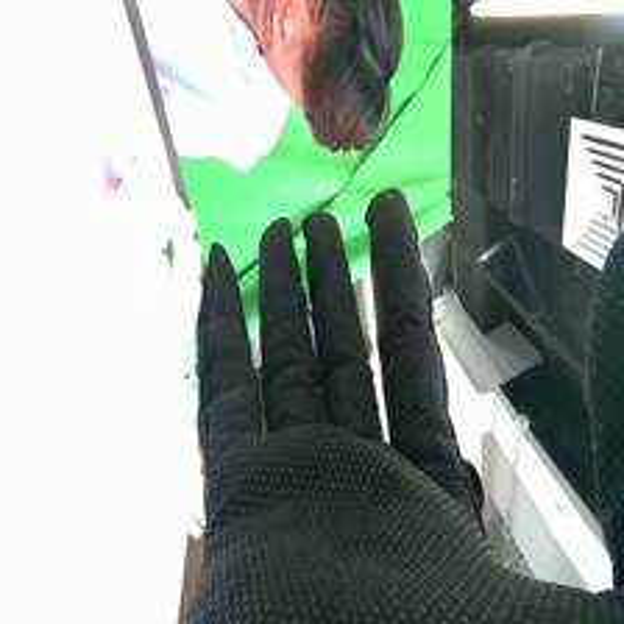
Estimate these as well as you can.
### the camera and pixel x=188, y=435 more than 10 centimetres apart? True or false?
true

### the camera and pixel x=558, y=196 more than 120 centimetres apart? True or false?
true

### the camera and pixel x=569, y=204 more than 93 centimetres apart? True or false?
true

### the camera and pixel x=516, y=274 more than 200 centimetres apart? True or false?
true

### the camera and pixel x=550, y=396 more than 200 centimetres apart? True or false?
true

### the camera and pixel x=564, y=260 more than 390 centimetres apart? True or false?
false

